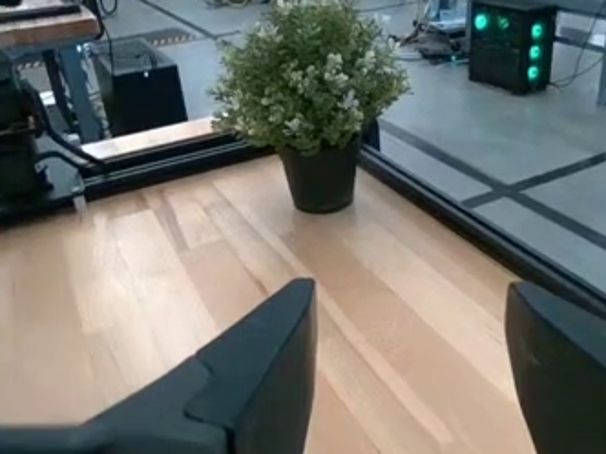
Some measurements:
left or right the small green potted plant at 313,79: left
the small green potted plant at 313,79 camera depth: 21 inches
